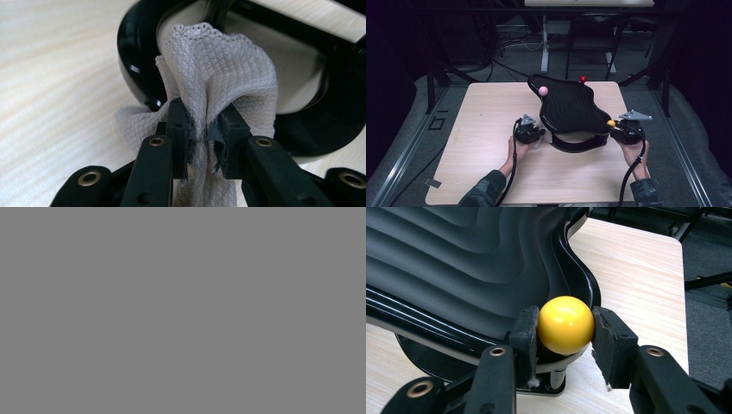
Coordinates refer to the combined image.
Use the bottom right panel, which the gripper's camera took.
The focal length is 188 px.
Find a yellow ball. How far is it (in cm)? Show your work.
Position in the image: (565, 323)
Edge pixels: (565, 296), (565, 354)
Size in pixels = 354 − 296 = 58 px
Real size ≈ 3.0 cm
Depth = focal length × real size ÷ size in pixels = 188 × 3.0 ÷ 58 = 9.7 cm
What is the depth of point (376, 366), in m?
0.218
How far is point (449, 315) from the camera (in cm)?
10.2
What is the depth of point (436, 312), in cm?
11.1
